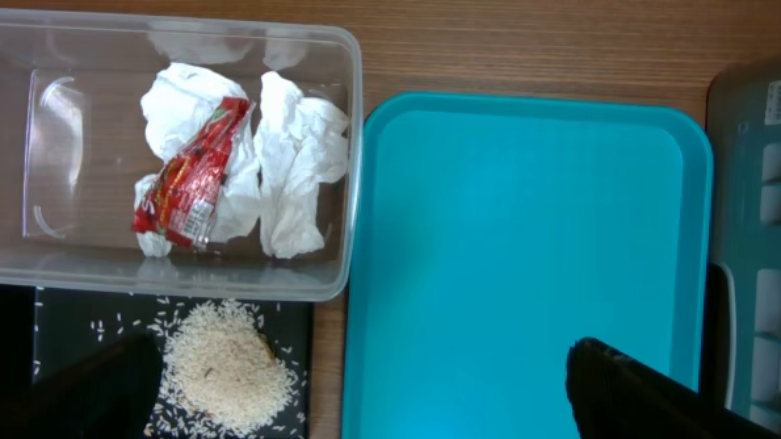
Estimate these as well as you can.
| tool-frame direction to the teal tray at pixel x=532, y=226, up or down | down |
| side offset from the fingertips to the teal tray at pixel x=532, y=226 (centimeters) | right: 14.7 |
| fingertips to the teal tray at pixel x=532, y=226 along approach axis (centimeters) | 26.0 |
